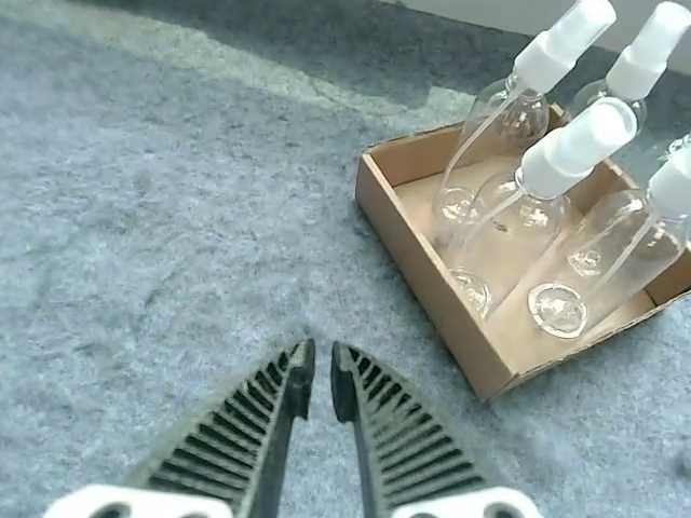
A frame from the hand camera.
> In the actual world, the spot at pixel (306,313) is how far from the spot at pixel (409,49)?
roughly 10.6 inches
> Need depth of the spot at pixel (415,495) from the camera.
3.2 inches, roughly.
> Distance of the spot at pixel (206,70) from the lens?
Maybe 14.6 inches.
